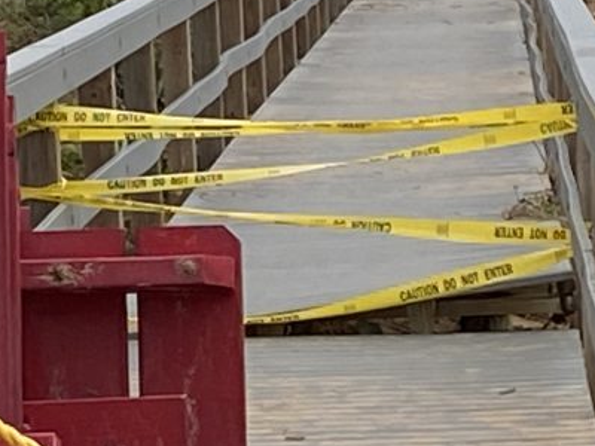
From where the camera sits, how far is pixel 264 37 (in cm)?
1185

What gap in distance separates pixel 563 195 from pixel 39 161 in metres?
2.07

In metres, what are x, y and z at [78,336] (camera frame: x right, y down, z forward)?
(-0.40, 0.21, 3.90)

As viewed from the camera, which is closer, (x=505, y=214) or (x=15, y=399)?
(x=15, y=399)

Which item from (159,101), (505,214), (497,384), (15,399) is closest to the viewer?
(15,399)

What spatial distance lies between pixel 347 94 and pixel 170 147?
3.72 meters

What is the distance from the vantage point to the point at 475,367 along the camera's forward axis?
6408 millimetres

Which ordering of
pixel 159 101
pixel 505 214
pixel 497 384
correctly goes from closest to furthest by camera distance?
pixel 497 384 < pixel 505 214 < pixel 159 101

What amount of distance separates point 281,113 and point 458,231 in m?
4.07

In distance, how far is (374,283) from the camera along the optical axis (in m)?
7.29

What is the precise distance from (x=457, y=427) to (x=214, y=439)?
2.03 metres

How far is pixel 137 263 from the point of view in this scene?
12.1ft

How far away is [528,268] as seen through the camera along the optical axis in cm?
694

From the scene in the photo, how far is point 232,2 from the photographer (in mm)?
11089

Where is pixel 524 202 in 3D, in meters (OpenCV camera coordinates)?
(0.89, -0.08, 8.32)

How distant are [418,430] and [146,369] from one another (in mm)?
2002

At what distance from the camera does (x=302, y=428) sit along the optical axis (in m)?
5.81

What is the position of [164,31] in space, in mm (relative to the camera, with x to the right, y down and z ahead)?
(-506, -727, 8150)

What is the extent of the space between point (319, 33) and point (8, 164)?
1312cm

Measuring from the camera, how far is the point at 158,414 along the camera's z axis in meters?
3.41

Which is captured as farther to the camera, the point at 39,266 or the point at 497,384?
the point at 497,384

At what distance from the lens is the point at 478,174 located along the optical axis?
9.25 metres
